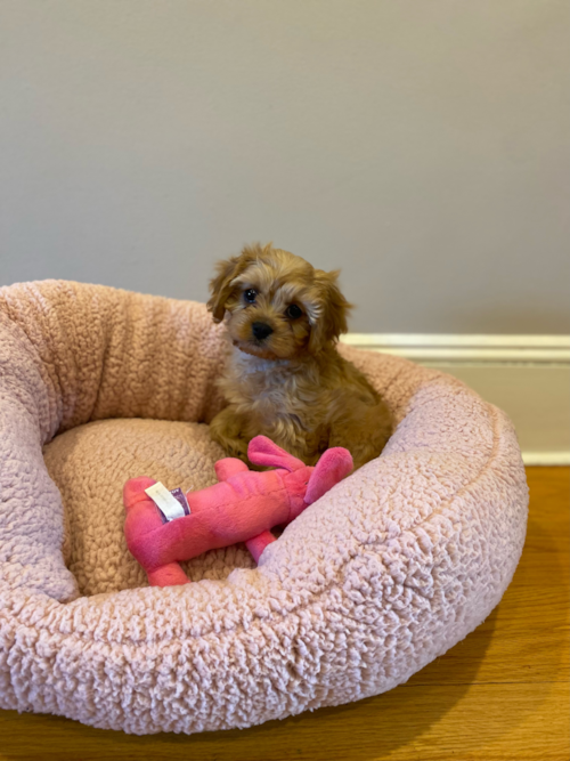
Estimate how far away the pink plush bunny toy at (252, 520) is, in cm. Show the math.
Endpoints: (127, 543), (353, 467)
Real size ≈ 18.1 cm
Size in pixels = √((353 − 127)² + (543 − 467)²) = 238 px
Focal length ≈ 610 px
Depth = focal length × real size ÷ size in pixels = 610 × 18.1 ÷ 238 = 46.4 cm
